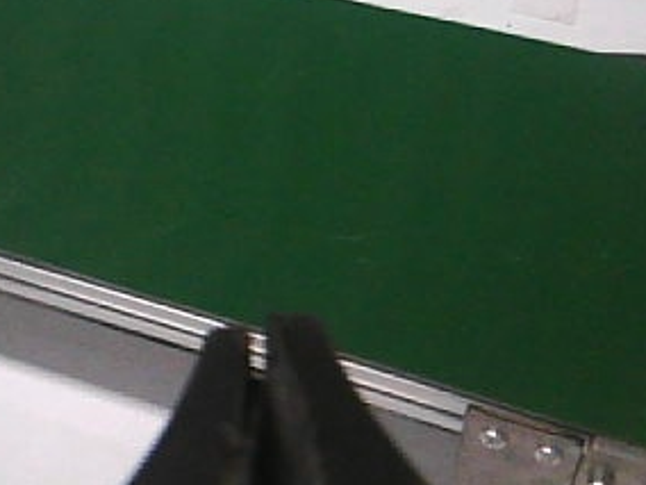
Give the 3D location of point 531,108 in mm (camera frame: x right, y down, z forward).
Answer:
(73, -48, 398)

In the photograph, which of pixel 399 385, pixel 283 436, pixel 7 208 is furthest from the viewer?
pixel 7 208

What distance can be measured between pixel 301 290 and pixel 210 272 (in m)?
0.029

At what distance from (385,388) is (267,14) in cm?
15.7

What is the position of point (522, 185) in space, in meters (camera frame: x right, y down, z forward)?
(0.066, -0.019, 0.379)

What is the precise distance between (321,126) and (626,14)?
0.205 m

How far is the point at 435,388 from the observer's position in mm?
338

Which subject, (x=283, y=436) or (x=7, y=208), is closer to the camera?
(x=283, y=436)

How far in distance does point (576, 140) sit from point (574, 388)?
94 mm

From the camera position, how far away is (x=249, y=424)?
0.305 ft

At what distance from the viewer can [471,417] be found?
33.8 cm

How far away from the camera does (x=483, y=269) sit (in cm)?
36.0

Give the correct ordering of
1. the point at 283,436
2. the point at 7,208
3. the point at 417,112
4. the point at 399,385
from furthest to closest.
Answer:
the point at 417,112 → the point at 7,208 → the point at 399,385 → the point at 283,436

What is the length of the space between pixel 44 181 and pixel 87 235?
0.093 ft

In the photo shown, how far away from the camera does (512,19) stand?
52.3 cm

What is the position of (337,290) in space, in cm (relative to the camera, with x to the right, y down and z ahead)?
(0.4, 1.5, 35.4)

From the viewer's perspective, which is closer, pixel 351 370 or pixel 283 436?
pixel 283 436

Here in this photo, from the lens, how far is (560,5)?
52.8cm

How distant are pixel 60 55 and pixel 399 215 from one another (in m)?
0.141

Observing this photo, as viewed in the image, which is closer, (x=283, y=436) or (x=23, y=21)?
(x=283, y=436)

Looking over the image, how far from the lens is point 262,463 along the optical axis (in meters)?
0.093

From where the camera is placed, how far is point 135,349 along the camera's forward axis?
0.418 metres

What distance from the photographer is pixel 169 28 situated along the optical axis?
0.416 metres
